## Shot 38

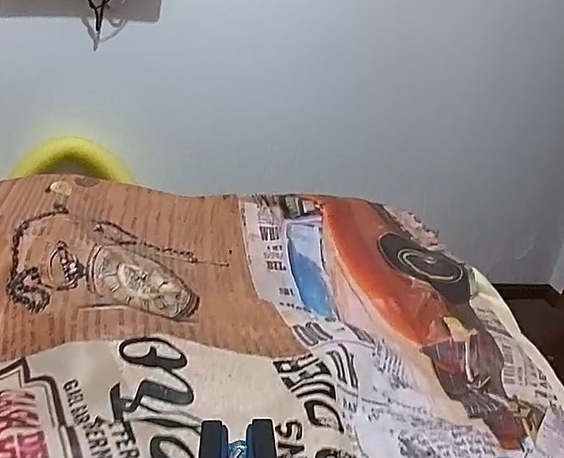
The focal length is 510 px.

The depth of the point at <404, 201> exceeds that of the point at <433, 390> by 1.21 m.
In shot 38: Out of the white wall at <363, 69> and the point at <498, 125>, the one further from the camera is the point at <498, 125>.
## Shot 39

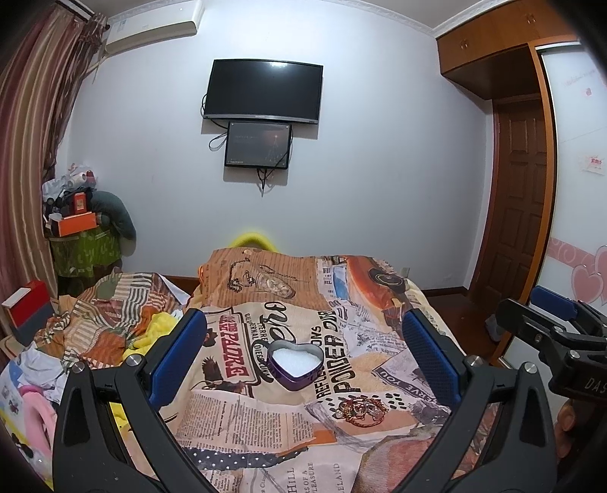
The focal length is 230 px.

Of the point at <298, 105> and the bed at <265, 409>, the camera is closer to the bed at <265, 409>.
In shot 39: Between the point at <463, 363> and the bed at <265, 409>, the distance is 0.31 m.
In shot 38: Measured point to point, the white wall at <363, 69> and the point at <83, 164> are 0.85 m apart.
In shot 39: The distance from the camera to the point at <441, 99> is 1.45 m.
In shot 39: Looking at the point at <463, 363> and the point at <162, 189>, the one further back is the point at <162, 189>.
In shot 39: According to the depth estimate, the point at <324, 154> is 1.46 m from the camera.
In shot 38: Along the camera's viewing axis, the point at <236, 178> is 1.47 m out.
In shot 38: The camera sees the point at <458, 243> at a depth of 1.88 m.
